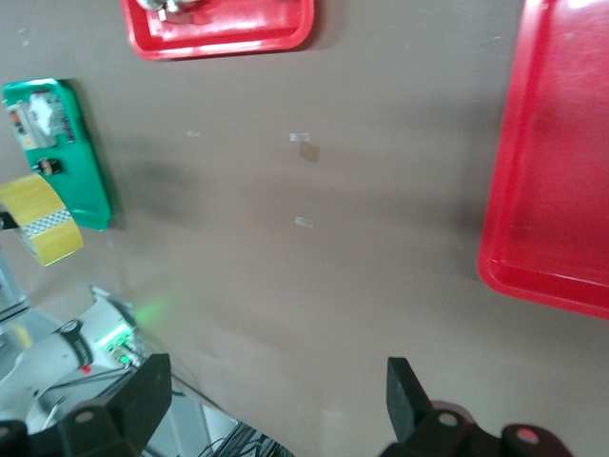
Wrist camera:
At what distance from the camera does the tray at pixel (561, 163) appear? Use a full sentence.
The distance from the camera to the tray at pixel (561, 163) comes out to 14.5 inches.
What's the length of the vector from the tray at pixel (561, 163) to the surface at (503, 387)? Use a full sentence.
The direct distance between the tray at pixel (561, 163) and the surface at (503, 387) works out to 12.5 inches.
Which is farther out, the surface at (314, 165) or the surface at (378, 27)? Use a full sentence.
From the camera's viewpoint, the farther of the surface at (314, 165) and the surface at (378, 27) is the surface at (314, 165).
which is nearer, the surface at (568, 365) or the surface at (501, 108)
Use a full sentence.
In this photo, of the surface at (568, 365) and the surface at (501, 108), the one closer to the camera is the surface at (501, 108).
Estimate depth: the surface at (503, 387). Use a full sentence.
From where the picture was taken, the surface at (503, 387) is about 20.0 inches away.
